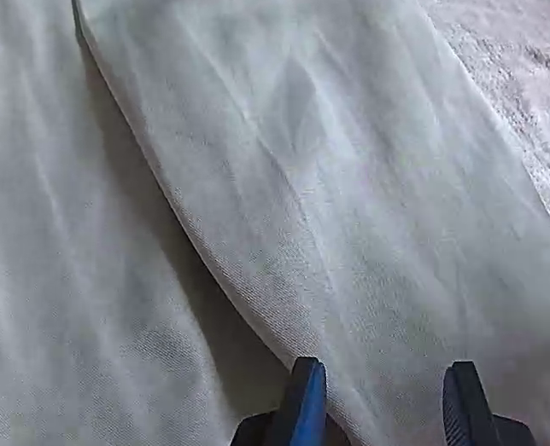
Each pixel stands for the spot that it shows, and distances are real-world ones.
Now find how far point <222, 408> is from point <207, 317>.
1.2 inches
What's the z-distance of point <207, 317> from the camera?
6.8 inches
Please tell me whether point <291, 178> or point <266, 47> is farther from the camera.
Point <266, 47>
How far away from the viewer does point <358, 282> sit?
7.4 inches
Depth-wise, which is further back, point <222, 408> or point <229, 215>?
Point <229, 215>
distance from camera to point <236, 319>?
6.9 inches
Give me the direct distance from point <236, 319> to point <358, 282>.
1.8 inches
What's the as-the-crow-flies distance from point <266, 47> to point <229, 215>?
3.9 inches
